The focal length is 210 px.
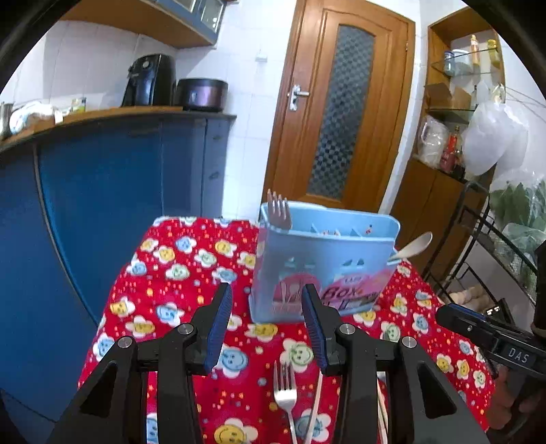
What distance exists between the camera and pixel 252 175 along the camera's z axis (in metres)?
1.440

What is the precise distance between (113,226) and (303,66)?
1324 millimetres

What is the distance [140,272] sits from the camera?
287 millimetres

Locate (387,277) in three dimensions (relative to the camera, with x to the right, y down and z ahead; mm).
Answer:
(162, 59, 250)

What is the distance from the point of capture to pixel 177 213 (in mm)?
884

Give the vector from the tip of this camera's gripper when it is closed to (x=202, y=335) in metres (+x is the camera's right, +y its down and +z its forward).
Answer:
(-0.025, 0.005, -0.057)

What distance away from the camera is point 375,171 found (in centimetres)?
128.4

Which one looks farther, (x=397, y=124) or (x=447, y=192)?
(x=397, y=124)

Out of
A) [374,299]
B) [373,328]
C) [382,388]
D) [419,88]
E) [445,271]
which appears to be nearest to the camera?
[382,388]

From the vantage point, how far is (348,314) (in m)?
0.264

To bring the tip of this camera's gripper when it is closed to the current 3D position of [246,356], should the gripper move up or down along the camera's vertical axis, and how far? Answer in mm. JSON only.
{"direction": "down", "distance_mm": 93}

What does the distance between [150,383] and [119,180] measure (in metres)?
0.522

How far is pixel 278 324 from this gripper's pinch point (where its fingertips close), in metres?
0.133

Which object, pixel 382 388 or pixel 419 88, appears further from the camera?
pixel 419 88

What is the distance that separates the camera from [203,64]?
1.054 meters

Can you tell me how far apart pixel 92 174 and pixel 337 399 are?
61.2 cm

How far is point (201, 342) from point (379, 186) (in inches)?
60.64

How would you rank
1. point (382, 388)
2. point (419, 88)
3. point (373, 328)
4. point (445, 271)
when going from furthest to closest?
point (419, 88) → point (445, 271) → point (373, 328) → point (382, 388)

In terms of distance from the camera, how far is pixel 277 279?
210 millimetres

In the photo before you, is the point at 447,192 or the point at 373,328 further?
the point at 447,192

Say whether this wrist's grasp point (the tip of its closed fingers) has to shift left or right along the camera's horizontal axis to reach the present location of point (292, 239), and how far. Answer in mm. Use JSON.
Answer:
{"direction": "right", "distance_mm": 21}

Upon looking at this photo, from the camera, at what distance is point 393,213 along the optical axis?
4.007ft

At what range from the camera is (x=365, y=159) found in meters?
1.258

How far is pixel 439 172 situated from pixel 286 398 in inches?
45.14

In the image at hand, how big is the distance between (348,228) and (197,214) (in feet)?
3.279

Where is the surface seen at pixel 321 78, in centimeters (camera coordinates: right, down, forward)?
(33.1, -97.1, 102.8)

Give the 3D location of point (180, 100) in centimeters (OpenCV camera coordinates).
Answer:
(-49.2, -74.3, 92.9)
